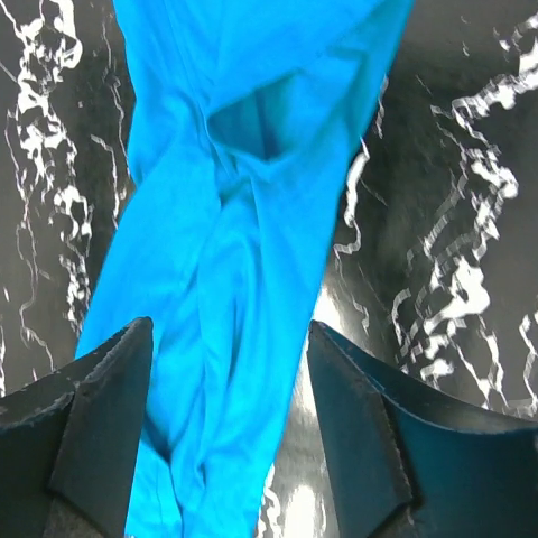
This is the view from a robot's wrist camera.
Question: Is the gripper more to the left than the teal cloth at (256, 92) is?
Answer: yes

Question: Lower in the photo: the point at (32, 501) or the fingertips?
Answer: the point at (32, 501)

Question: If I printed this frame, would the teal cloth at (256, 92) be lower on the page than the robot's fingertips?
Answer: no

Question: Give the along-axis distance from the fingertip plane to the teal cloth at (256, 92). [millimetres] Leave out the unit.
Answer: 192

